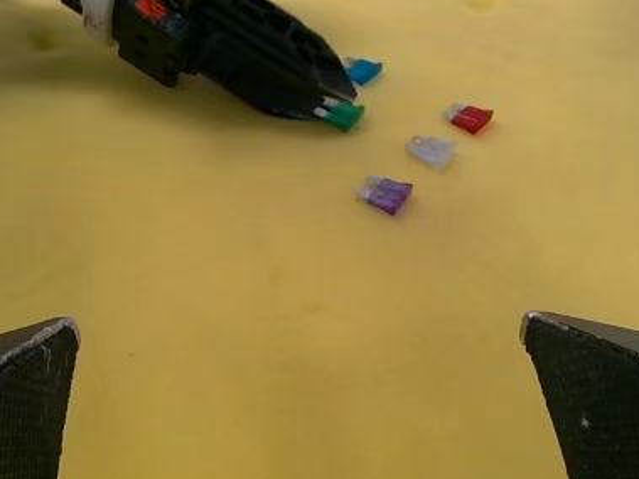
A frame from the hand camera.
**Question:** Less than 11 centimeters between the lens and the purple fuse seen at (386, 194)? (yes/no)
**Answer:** No

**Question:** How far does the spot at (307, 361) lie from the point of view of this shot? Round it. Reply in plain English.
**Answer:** Approximately 20 centimeters.

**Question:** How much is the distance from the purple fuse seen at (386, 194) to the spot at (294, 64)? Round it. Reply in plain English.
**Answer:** They're about 7 centimeters apart.

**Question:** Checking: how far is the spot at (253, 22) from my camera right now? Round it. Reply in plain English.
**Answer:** Its depth is about 29 centimeters.

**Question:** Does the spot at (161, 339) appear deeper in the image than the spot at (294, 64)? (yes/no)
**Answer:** No

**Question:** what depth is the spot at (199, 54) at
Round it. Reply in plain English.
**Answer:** Roughly 29 centimeters.

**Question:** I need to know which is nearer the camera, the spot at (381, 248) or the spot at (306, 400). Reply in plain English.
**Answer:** Going with the spot at (306, 400).

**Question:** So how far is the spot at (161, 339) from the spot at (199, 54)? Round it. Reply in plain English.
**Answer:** roughly 14 centimeters

